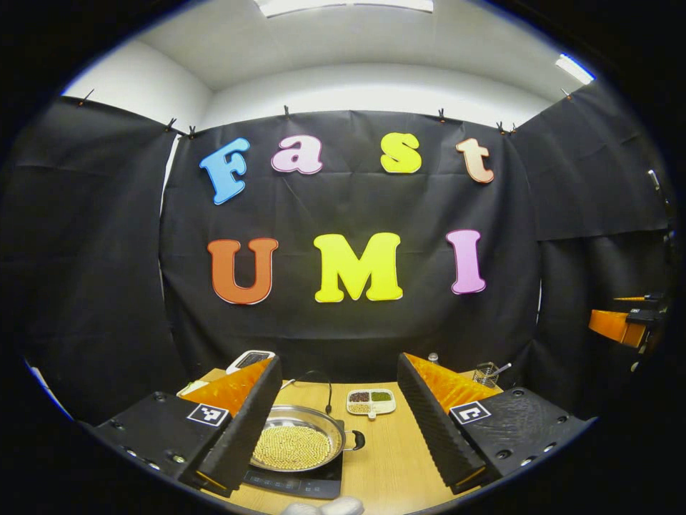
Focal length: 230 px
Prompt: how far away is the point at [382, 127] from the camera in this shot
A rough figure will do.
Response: 34 inches

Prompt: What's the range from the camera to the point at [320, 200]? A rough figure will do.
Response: 33 inches

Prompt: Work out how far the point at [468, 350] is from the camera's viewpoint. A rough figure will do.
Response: 32 inches

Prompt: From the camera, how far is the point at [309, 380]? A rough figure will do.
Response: 30 inches

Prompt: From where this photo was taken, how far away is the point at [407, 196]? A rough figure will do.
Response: 33 inches

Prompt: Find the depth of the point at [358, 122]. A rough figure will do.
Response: 34 inches

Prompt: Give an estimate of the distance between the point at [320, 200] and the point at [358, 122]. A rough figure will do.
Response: 18 inches

